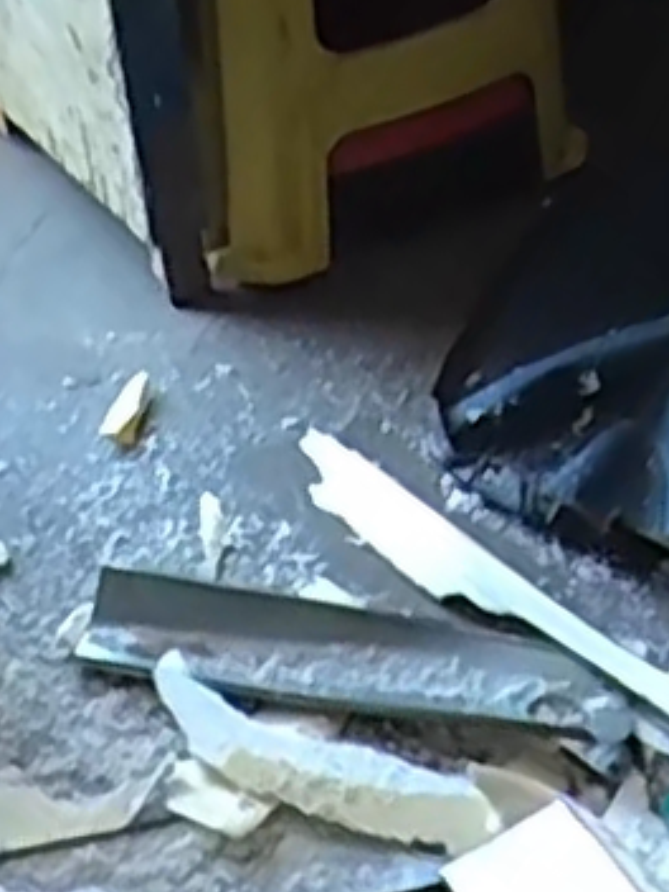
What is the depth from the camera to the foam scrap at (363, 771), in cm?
77.2
